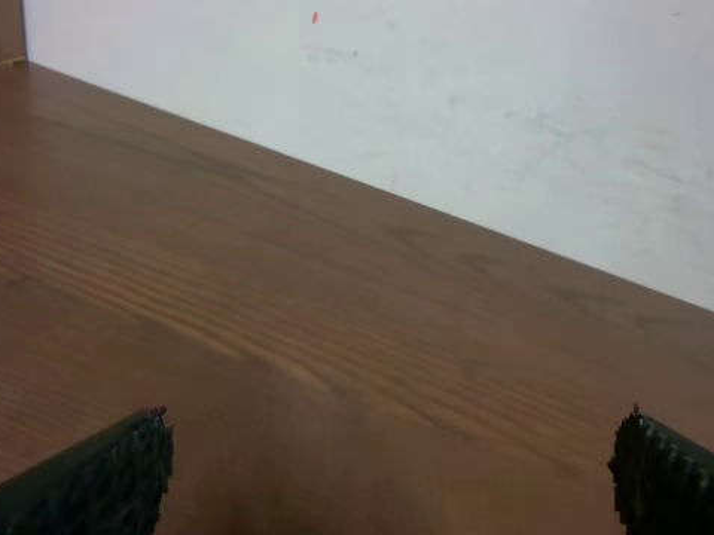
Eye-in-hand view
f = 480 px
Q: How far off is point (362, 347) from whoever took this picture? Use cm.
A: Maybe 36.7 cm.
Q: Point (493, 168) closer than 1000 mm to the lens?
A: yes
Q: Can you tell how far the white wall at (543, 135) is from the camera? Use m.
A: The camera is 0.550 m from the white wall at (543, 135).
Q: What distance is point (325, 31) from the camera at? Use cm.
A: Maybe 55.5 cm.
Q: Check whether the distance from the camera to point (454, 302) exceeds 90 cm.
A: no
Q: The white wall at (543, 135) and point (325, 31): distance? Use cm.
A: roughly 28.0 cm
